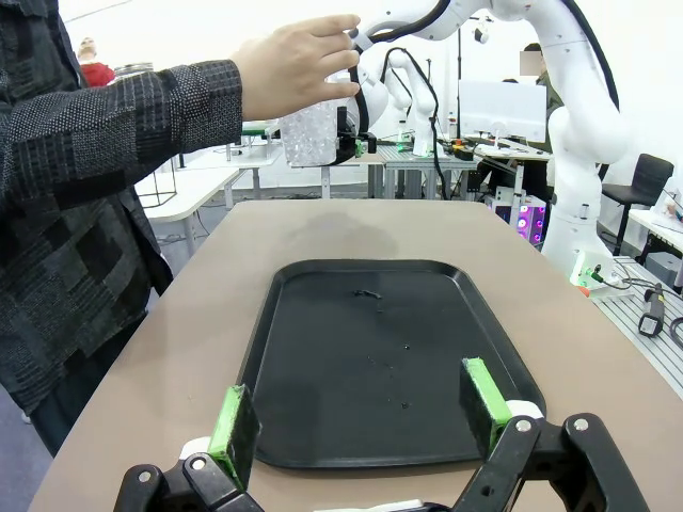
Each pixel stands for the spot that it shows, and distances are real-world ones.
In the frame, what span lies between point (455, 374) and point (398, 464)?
12.7cm

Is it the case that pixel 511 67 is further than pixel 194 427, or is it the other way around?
pixel 511 67

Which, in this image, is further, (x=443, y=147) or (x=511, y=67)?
(x=511, y=67)

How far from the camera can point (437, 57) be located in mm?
3072

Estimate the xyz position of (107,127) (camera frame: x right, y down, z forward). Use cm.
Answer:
(-18.2, -10.4, 24.7)

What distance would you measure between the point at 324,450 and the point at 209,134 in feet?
0.89

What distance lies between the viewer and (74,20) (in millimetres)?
2641

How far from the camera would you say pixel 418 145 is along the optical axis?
2261 mm

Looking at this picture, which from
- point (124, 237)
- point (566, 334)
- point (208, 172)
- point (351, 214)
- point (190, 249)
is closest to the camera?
point (566, 334)

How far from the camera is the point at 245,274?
0.54m

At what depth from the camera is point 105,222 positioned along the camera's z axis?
441mm

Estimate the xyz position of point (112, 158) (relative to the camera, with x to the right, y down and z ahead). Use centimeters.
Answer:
(-18.2, -8.2, 26.0)

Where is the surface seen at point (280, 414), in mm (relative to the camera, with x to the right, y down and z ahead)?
(-53, 129, 308)

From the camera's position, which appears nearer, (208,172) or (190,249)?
(190,249)

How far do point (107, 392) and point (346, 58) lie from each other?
39.6 cm

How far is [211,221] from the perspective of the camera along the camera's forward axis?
2.59 meters

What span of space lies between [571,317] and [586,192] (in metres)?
0.40

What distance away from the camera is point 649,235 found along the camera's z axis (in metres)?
2.23

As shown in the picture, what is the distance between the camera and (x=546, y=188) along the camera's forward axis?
9.292ft

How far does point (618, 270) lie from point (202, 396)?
0.95m

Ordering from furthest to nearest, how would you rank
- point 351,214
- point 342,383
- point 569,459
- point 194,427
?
point 351,214
point 342,383
point 194,427
point 569,459

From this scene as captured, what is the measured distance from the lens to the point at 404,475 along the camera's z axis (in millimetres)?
252

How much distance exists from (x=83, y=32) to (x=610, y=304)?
4448mm
